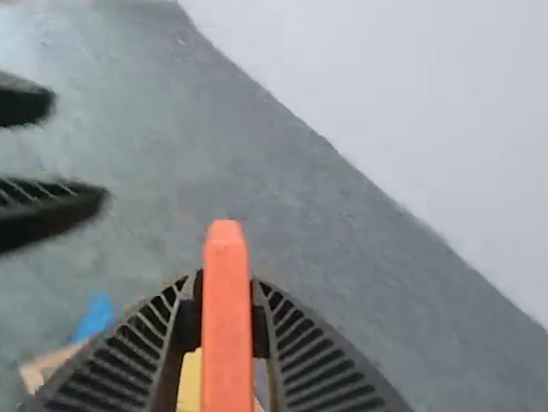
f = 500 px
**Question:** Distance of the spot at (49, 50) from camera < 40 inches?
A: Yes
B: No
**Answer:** A

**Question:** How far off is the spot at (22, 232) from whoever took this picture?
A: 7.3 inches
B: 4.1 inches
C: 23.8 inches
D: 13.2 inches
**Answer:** B

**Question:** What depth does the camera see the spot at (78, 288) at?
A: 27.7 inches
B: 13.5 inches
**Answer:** B

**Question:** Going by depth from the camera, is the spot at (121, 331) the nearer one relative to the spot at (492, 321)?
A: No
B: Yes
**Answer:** B

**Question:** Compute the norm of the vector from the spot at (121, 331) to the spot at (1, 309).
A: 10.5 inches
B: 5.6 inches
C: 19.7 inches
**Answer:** A

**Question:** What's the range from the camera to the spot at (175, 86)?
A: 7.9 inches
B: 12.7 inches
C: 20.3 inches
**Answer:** C

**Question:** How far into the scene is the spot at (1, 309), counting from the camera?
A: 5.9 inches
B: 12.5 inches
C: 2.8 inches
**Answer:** B

